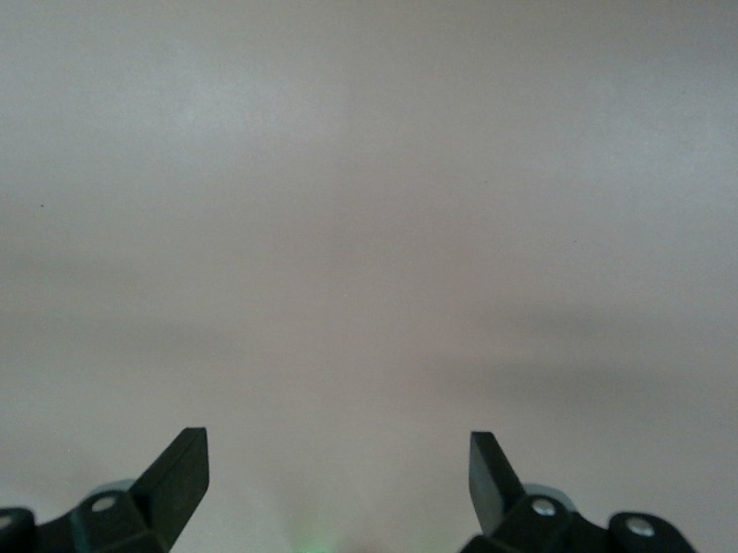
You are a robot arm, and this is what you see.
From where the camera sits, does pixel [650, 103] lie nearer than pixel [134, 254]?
yes
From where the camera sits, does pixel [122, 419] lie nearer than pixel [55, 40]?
no
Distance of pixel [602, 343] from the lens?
55.7 centimeters
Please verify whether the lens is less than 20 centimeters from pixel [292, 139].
no
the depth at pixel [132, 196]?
56.0 centimeters
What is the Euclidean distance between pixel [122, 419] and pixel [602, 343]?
65.5 centimeters
